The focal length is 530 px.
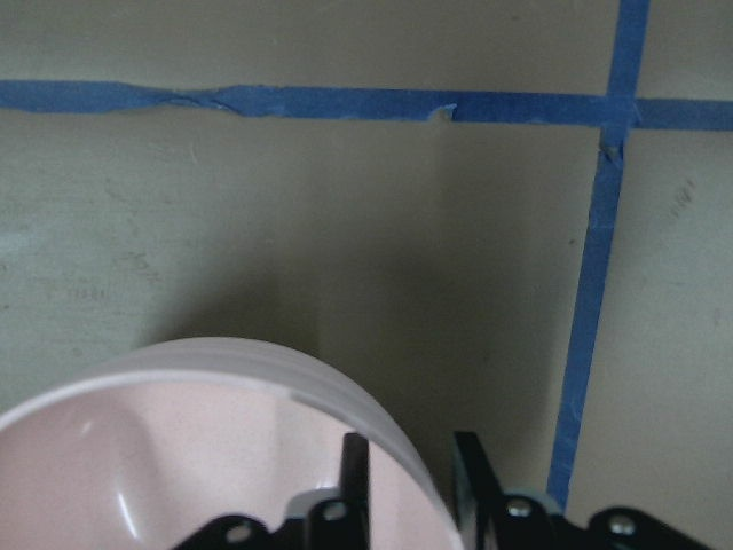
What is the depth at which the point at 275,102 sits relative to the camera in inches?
6.74

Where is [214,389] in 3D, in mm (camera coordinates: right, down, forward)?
(-56, 42, 187)

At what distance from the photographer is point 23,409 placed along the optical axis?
0.13 metres

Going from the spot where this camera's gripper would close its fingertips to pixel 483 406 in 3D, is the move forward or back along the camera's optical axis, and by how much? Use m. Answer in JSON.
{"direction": "forward", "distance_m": 0.048}

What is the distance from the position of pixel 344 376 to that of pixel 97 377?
0.08 m

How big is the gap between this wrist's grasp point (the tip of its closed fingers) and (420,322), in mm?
55

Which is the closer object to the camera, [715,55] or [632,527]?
[632,527]

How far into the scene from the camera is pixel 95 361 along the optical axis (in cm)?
19.6

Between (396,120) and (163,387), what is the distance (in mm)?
122

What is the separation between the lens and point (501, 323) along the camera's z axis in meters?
0.20

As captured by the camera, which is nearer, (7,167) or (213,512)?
(7,167)

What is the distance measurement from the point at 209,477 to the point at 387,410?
7.2 cm

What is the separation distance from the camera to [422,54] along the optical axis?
0.553 feet

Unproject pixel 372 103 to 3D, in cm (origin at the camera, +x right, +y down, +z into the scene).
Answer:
(0.0, -5.5, 17.2)

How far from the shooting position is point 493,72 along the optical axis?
6.73 inches

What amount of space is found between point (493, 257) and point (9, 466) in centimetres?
16.4

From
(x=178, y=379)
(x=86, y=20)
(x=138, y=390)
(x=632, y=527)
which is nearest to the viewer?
(x=632, y=527)

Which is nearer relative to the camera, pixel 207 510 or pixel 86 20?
pixel 86 20

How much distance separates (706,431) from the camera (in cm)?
21.5

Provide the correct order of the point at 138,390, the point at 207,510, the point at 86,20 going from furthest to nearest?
the point at 207,510, the point at 138,390, the point at 86,20

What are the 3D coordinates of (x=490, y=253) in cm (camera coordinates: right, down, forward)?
(4.2, -0.6, 18.9)

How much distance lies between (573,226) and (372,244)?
0.07 meters

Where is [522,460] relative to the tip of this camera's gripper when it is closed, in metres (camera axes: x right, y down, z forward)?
(0.050, 0.017, 0.056)

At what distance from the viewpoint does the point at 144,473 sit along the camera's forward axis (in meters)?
0.19

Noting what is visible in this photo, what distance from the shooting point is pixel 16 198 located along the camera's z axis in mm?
177

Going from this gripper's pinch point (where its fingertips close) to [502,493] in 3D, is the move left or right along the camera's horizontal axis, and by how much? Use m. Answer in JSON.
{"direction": "right", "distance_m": 0.019}

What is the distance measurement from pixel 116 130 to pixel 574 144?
0.15m
